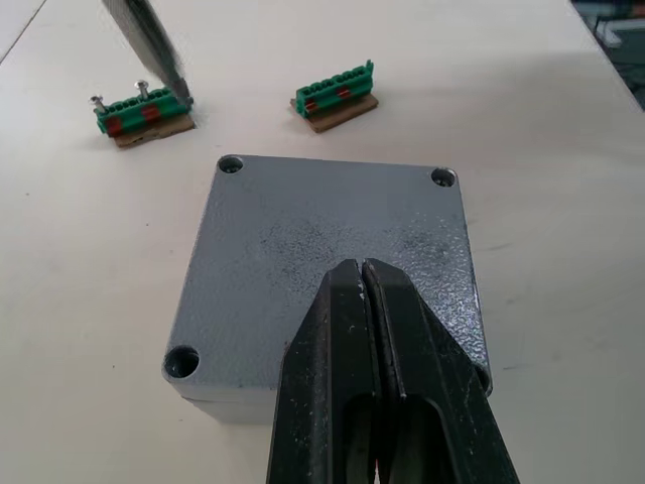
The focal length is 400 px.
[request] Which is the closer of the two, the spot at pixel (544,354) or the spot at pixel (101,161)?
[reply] the spot at pixel (544,354)
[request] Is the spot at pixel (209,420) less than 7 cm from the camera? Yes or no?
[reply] no
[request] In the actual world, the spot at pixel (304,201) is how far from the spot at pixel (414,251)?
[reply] 3.5 cm
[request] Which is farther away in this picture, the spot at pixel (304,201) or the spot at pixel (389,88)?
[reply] the spot at pixel (389,88)
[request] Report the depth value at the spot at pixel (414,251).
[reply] 11.0 cm
